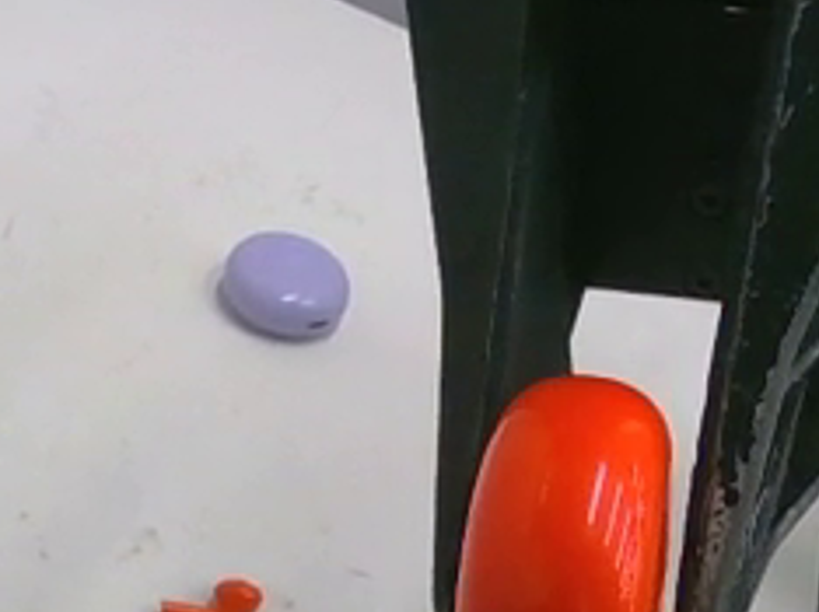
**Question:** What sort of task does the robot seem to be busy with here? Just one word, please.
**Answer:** Grasping

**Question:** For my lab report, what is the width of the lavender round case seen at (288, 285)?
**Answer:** About 4.9cm.

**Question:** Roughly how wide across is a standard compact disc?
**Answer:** A standard compact disc is about 12 centimetres across.

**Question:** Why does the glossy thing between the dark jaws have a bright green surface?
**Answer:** It isn't green; the glossy thing between the dark jaws is red-orange.

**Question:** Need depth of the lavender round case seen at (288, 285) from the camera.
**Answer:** About 53.1cm.

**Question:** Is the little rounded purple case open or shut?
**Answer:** The rounded purple case looks shut.

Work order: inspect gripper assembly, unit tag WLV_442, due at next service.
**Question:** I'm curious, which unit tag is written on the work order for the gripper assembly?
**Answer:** The unit tag on the work order is WLV_442.

